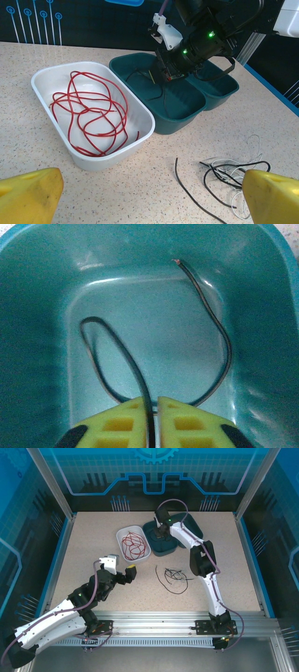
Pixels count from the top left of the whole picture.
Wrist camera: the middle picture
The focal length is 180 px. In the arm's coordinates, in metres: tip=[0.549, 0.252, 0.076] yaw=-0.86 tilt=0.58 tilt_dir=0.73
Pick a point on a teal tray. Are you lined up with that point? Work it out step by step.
Teal tray: pixel (42, 317)
Where the gripper would land: (153, 389)
Gap right in the picture ≈ -0.078 m
Gap up in the picture ≈ 0.054 m
Picture right, in the arm's axes = (cos(yaw), sin(yaw)) = (cos(-0.86), sin(-0.86)) = (0.652, -0.758)
Picture up, in the arm's axes = (-sin(yaw), cos(yaw)) = (0.758, 0.652)
Move = gap right × picture right + gap up × picture up = -0.078 × (0.652, -0.758) + 0.054 × (0.758, 0.652) = (-0.010, 0.094) m
New position = tip + move = (0.549, 0.252) + (-0.010, 0.094) = (0.539, 0.346) m
Distance to move = √((-0.010)² + 0.094²) = 0.095 m
Lined up (within 0.02 m)? 0.095 ≥ 0.02, so no
